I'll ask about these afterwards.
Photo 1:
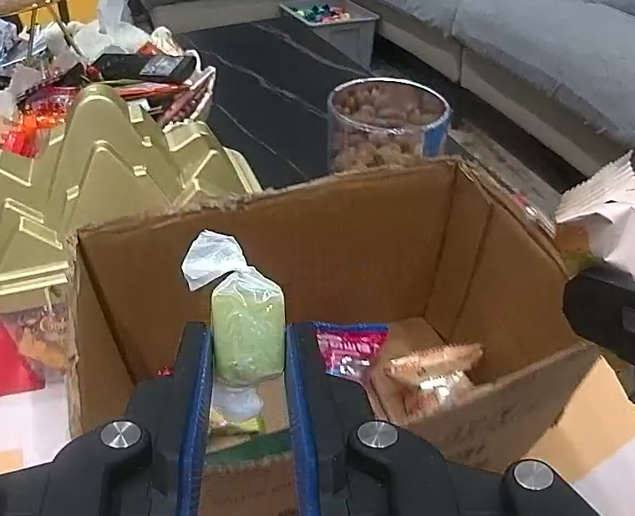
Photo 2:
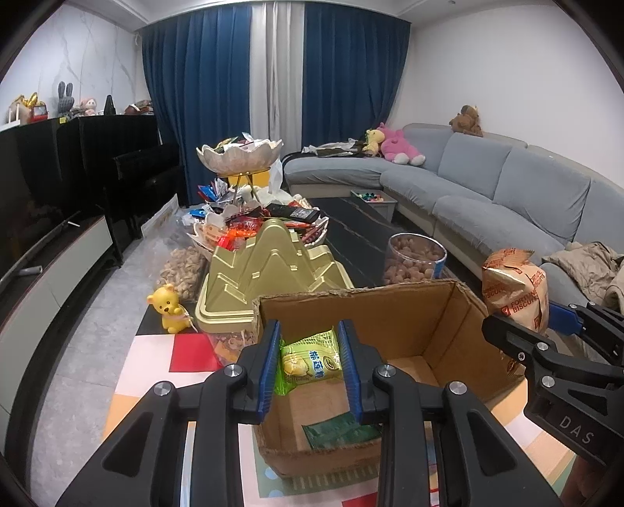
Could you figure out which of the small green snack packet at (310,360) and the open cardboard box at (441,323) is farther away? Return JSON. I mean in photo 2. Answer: {"value": "open cardboard box"}
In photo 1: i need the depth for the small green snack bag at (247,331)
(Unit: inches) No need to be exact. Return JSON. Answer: {"value_in": 5}
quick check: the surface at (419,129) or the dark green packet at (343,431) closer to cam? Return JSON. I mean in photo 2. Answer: {"value": "dark green packet at (343,431)"}
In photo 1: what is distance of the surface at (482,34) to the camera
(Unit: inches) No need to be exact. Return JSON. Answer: {"value_in": 44}
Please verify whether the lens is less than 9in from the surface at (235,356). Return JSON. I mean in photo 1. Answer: {"value": true}
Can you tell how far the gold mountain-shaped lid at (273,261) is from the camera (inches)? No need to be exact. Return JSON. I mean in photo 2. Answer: {"value_in": 10}
